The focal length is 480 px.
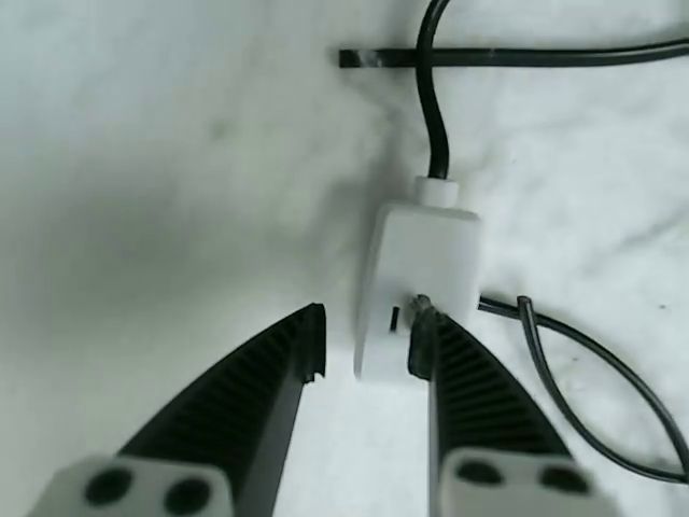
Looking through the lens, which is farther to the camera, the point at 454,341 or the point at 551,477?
the point at 454,341

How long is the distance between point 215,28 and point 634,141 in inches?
4.67

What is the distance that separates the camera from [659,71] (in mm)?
136

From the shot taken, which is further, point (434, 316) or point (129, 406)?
point (129, 406)

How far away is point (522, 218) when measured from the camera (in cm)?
14.1

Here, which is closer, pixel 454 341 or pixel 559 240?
pixel 454 341

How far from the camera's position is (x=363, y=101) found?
0.130 m

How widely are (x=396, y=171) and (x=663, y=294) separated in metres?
0.091

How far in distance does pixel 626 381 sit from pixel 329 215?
10.7 centimetres

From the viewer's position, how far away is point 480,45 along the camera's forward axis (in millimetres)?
130

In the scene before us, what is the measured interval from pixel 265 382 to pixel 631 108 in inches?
4.86

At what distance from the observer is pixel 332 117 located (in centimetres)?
13.0

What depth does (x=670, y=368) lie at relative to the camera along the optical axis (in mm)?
155

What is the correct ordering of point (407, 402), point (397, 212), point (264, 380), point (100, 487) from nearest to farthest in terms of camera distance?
point (100, 487) → point (264, 380) → point (397, 212) → point (407, 402)

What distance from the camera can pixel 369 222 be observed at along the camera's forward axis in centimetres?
13.7

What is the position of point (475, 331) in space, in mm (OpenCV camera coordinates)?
(36, 22, 147)

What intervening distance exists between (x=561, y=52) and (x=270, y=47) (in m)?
0.077

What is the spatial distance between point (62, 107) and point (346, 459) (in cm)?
12.7

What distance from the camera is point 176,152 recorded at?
0.422 ft

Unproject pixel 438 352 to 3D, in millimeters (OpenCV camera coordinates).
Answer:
(19, 21, 110)

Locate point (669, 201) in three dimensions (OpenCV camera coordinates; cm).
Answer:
(9.3, -1.7, 14.4)

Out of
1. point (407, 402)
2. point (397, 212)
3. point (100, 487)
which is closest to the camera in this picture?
point (100, 487)

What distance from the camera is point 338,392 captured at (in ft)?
0.480
